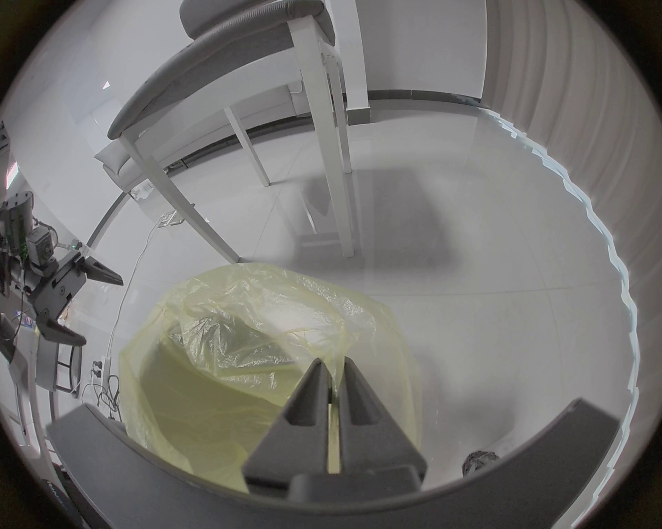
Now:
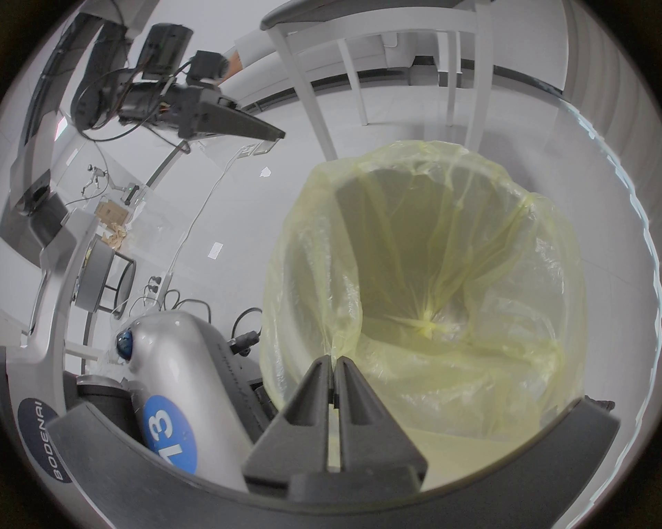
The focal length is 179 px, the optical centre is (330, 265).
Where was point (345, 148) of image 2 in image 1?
[245, 217]
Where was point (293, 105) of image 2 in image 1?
[216, 161]
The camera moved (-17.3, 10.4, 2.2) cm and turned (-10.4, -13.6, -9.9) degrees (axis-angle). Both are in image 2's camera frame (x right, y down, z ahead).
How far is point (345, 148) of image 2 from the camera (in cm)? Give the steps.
In image 1: (245, 217)
Lens distortion: too large to triangulate
Estimated depth ≈ 57.2 cm
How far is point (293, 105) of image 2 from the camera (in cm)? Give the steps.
In image 1: (216, 161)
Lens distortion: too large to triangulate
Estimated depth ≈ 101.6 cm
